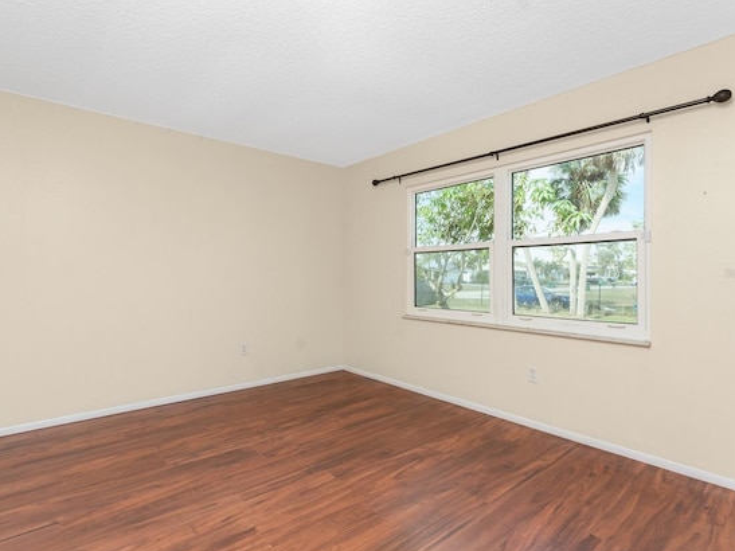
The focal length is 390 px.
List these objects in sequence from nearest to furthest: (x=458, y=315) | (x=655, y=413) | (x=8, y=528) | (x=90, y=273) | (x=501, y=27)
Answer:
(x=8, y=528) → (x=501, y=27) → (x=655, y=413) → (x=90, y=273) → (x=458, y=315)

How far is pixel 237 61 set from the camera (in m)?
2.49

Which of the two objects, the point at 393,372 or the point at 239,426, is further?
the point at 393,372

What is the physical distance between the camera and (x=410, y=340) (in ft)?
13.9

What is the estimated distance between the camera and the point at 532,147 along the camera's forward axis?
3270mm

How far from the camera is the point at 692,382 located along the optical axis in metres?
2.54

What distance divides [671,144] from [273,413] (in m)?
3.51

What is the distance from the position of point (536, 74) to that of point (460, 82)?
511mm

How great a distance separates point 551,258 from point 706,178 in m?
1.05

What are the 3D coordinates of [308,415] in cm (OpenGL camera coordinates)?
(-52, -121, -337)

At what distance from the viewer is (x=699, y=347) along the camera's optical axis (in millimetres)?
2518

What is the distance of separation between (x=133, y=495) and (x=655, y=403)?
10.5 ft

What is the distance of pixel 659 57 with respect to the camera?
261 centimetres

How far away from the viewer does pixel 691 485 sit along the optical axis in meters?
2.41

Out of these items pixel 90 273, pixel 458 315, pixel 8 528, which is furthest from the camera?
pixel 458 315

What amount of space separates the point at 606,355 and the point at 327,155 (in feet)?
11.0

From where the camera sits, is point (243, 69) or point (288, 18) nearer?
point (288, 18)

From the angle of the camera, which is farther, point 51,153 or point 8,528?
point 51,153

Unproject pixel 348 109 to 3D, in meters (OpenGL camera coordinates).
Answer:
(-0.17, 1.40, -3.31)

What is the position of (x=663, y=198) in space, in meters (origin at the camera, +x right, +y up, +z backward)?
(1.90, 0.50, -2.67)

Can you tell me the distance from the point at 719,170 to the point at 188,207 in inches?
158

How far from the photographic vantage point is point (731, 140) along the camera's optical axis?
7.94ft

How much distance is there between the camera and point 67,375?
304cm
